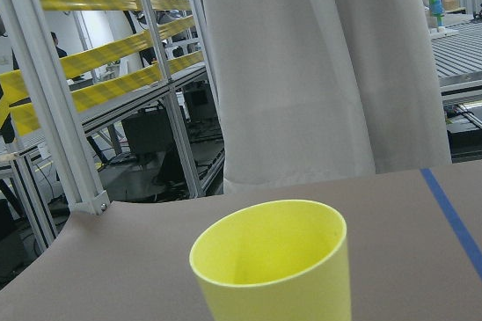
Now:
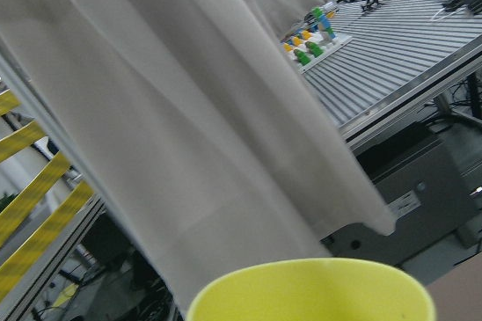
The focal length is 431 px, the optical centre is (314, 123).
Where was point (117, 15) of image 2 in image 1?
out of view
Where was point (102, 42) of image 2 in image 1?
out of view
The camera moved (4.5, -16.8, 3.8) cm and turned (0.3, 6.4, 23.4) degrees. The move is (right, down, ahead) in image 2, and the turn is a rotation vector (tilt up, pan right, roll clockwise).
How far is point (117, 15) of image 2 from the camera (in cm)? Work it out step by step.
In image 1: out of view, so can't triangulate
Estimated depth ≈ 60.7 cm
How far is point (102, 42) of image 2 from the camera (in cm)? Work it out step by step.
In image 1: out of view, so can't triangulate
Estimated depth ≈ 63.1 cm
